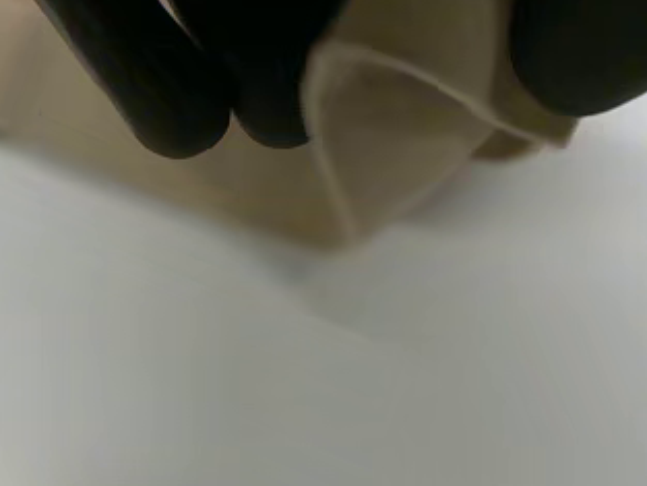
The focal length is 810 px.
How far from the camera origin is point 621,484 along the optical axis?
0.241m

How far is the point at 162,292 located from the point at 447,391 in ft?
0.325

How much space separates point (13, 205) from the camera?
0.959 feet

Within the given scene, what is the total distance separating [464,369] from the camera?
0.838ft

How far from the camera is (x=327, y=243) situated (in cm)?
27.1

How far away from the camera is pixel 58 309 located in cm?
28.2

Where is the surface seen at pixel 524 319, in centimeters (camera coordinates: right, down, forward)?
(6.3, 2.4, 25.5)

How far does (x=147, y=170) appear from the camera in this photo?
287mm

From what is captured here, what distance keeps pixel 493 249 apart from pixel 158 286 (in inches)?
4.39

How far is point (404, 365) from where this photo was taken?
25.9 centimetres

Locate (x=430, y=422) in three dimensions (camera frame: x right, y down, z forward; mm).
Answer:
(33, 55, 254)

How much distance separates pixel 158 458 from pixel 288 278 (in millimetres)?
69

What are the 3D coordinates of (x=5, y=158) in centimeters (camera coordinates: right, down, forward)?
(-11.4, -3.1, 29.6)

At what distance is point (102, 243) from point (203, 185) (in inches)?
1.56

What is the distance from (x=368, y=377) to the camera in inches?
10.25

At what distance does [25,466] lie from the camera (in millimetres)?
274

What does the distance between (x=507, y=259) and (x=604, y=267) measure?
0.100ft

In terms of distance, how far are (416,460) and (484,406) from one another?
0.086 ft
